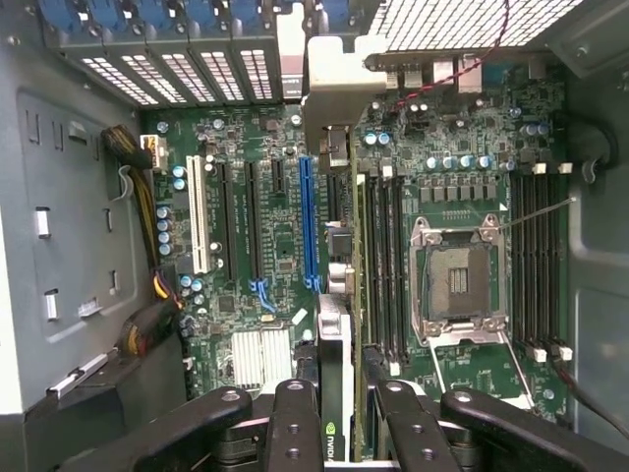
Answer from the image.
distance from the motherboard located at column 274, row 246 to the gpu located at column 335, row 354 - 174 mm
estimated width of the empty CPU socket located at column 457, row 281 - 51 mm
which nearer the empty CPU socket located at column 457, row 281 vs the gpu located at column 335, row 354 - the gpu
